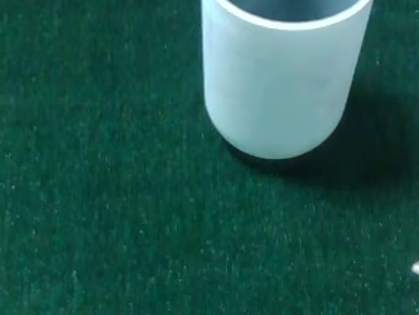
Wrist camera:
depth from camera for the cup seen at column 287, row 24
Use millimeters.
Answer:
343 mm.
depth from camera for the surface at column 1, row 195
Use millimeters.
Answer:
418 mm.
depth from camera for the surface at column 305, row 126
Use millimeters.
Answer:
401 mm.
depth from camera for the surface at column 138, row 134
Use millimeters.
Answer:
439 mm.
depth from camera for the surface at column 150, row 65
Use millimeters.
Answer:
463 mm.
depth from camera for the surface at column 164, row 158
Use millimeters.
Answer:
431 mm.
